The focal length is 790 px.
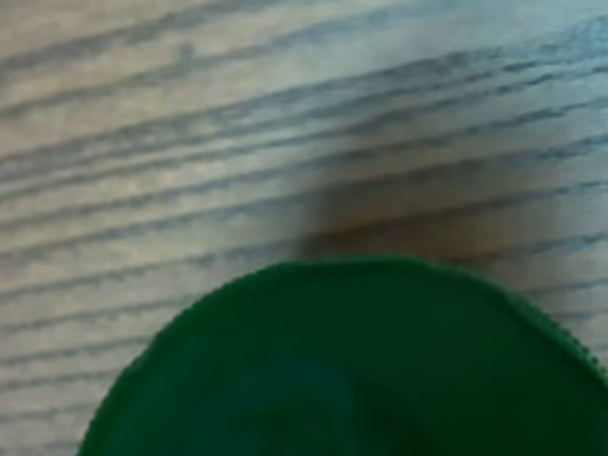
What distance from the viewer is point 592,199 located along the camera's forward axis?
0.508 ft

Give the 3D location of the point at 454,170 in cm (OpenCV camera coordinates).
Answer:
(3.2, -1.2, 16.1)

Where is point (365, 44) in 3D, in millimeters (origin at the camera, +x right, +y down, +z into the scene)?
(13, -38, 162)

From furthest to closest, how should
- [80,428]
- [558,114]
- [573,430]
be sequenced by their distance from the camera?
[80,428] > [558,114] > [573,430]

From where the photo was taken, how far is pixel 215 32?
169 millimetres

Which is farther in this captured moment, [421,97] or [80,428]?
[80,428]

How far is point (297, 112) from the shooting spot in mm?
167

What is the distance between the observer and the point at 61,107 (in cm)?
17.9

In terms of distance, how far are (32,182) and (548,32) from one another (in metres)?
0.117

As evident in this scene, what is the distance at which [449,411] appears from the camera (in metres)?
0.073

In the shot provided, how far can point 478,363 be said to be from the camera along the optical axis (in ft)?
0.243

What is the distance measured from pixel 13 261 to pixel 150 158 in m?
0.040

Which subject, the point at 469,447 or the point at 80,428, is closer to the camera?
the point at 469,447

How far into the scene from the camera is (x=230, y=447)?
0.076m

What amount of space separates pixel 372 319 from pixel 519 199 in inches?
3.58

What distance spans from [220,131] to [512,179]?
6.3 cm

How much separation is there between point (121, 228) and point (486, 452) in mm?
122

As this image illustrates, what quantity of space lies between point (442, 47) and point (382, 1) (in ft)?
0.052

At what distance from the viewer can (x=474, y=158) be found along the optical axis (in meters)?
0.159

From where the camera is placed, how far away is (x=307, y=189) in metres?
0.168

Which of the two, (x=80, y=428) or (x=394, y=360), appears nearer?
(x=394, y=360)

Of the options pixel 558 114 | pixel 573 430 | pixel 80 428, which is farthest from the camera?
pixel 80 428

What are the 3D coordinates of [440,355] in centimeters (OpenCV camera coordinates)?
(1.3, 1.2, 7.5)
